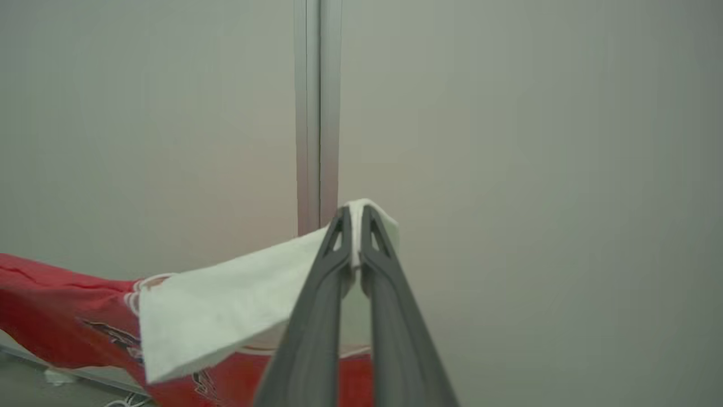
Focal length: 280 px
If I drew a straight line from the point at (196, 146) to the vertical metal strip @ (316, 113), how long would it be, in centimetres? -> Roughly 21.8 cm in a straight line.
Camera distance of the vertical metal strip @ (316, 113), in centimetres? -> The depth is 42.9 cm.
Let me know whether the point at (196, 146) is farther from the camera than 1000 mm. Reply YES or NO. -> NO
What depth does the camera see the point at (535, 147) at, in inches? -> The depth is 14.9 in.
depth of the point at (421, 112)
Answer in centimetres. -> Estimated at 39.8 cm.
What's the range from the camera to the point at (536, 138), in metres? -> About 0.377 m.
